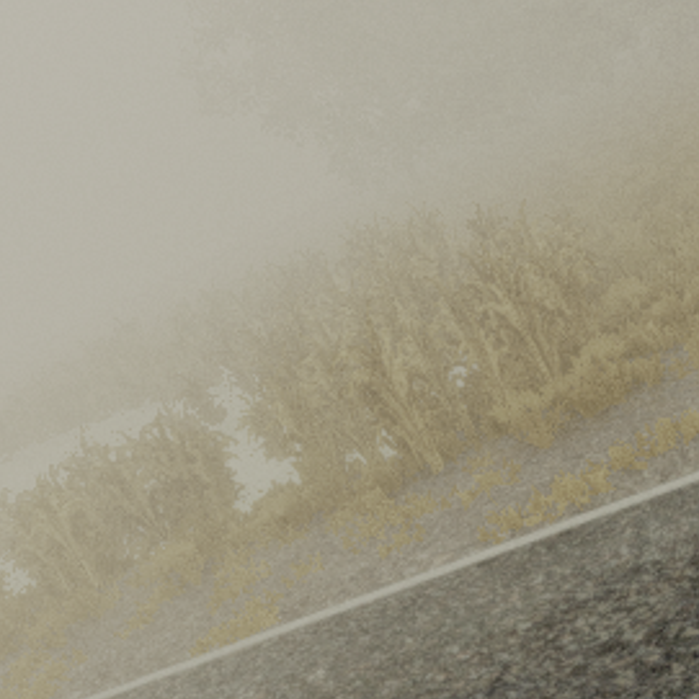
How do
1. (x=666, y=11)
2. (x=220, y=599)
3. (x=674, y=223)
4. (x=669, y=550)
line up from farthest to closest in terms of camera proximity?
(x=666, y=11) > (x=674, y=223) > (x=220, y=599) > (x=669, y=550)

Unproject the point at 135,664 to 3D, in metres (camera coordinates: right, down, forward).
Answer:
(-2.08, 3.18, 8.55)

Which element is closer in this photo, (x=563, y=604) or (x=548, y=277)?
(x=563, y=604)

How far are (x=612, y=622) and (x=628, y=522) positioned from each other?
3.86 feet

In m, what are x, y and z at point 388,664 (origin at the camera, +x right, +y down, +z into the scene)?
(0.30, 2.26, 5.81)

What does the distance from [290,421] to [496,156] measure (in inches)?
1109

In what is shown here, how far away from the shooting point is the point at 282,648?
22.6 ft

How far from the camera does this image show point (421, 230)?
56.0 ft

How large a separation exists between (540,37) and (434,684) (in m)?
32.8

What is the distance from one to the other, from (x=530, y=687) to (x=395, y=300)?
749cm

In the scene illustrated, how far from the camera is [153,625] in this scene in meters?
9.21

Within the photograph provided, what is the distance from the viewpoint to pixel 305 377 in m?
11.9

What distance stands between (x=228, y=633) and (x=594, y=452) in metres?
3.86

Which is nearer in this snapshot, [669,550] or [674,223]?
[669,550]

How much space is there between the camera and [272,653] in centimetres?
691

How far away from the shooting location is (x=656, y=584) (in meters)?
5.00

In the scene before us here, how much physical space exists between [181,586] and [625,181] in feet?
38.7

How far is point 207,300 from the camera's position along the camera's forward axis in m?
24.7

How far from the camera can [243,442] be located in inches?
667

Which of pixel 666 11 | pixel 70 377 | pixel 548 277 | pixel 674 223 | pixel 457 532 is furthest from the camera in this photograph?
pixel 666 11

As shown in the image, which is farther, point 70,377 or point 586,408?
point 70,377

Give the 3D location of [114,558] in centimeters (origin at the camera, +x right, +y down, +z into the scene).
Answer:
(-317, 295, 1202)
